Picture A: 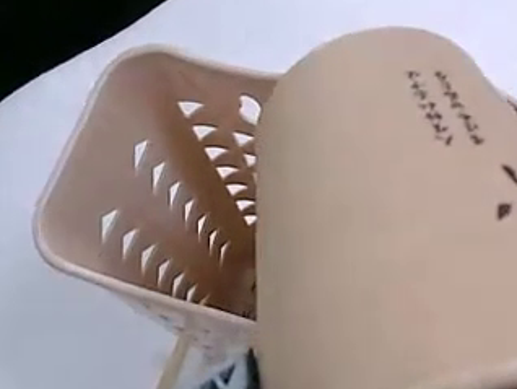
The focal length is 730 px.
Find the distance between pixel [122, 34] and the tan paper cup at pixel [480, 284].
38.1 cm
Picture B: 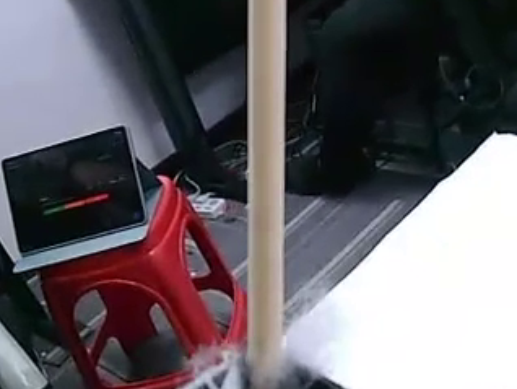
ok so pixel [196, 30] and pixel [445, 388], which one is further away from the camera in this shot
pixel [196, 30]
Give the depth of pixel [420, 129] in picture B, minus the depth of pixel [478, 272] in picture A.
176.5 cm
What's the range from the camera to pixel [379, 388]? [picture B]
41.8 cm
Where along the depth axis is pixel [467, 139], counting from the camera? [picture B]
184.2 cm
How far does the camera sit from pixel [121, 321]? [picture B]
155.7 cm
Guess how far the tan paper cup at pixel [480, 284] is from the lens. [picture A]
9.3 cm
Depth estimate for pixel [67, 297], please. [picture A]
37.9 cm
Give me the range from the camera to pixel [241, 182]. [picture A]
30.2 cm
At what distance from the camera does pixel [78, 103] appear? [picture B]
196.9 cm
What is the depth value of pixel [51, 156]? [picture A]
41.7 cm
